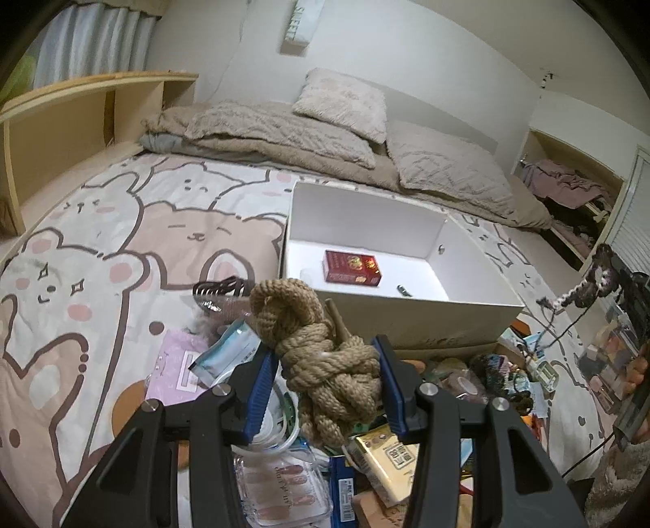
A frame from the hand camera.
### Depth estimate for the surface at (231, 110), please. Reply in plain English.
The depth is 649 mm.

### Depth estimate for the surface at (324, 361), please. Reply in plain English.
It's about 89 mm away.

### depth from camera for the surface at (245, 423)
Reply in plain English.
It's 65 mm away.

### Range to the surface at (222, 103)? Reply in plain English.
That's 665 mm.

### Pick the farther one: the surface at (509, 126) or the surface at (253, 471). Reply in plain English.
The surface at (509, 126) is farther.

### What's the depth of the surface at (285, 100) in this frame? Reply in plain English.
The depth is 951 mm.

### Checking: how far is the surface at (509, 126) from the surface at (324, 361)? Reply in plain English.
Somewhere around 1768 mm.

